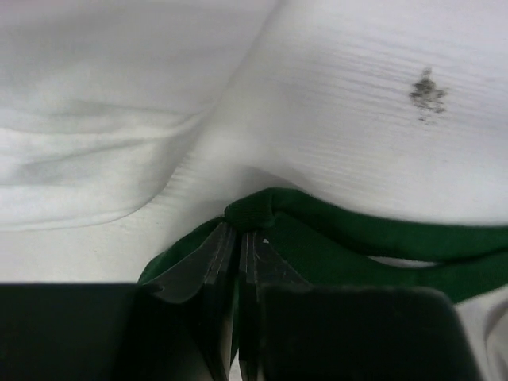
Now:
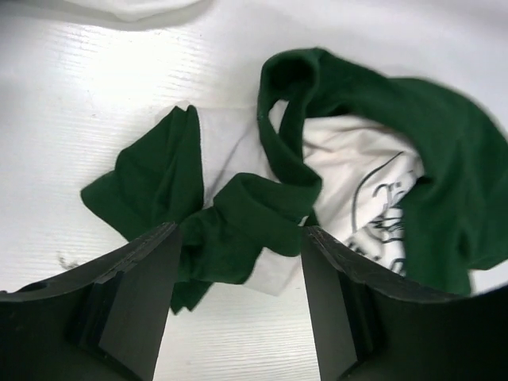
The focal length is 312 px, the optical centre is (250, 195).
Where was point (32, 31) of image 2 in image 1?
out of view
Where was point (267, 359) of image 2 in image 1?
out of view
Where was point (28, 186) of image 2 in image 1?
out of view
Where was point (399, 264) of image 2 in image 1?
out of view
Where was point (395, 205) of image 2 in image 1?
out of view
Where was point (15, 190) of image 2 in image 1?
out of view
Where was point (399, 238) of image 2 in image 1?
out of view
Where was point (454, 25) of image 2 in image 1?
out of view
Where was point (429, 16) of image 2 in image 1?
out of view
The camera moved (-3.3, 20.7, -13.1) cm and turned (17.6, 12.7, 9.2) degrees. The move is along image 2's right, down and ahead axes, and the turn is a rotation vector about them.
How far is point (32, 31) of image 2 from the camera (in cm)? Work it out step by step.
Match in image 1: out of view, so can't triangulate
Depth: about 23.3 cm
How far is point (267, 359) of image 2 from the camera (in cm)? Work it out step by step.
Match in image 1: out of view, so can't triangulate
Depth: about 32.8 cm
